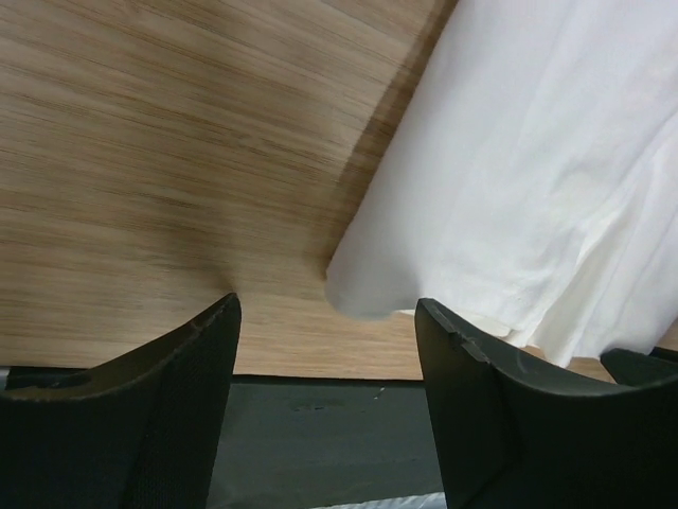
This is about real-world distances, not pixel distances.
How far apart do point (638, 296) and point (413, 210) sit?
16.8 centimetres

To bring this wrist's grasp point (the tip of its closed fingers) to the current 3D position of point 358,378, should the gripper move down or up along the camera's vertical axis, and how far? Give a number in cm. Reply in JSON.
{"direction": "down", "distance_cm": 4.0}

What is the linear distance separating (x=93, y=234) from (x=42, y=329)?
0.04m

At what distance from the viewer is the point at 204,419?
0.356 ft

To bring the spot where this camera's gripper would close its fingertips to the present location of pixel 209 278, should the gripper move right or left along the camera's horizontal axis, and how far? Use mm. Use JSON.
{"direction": "left", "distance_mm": 41}

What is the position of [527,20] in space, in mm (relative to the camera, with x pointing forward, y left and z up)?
(127, -58, 73)

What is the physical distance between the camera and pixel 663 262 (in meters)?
0.23

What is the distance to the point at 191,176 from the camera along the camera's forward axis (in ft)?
0.40

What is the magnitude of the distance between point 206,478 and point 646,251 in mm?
232

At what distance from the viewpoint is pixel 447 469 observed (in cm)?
11.2

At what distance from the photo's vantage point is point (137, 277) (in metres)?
0.13

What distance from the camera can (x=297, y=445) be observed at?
209 mm

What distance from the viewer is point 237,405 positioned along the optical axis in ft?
0.59

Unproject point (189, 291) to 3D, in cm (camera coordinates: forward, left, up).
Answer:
(14.2, 5.2, -1.2)

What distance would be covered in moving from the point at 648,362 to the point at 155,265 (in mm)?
267

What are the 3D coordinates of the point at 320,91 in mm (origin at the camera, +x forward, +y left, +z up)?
(119, 6, 47)

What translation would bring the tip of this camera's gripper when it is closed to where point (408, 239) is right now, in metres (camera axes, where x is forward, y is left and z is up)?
(0.010, -0.029, 0.025)

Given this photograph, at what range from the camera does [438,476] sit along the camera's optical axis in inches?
11.00

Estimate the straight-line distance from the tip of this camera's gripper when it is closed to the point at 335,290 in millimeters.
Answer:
12

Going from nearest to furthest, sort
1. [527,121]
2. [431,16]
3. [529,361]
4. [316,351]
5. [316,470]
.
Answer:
[529,361], [431,16], [527,121], [316,351], [316,470]

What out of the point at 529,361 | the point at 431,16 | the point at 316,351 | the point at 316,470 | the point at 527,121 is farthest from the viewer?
the point at 316,470

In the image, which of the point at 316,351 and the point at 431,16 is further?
the point at 316,351

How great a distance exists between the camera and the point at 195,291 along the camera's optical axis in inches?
5.62

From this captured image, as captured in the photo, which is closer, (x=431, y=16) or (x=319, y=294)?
(x=431, y=16)

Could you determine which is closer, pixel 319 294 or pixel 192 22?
pixel 192 22

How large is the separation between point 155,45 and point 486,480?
0.406ft
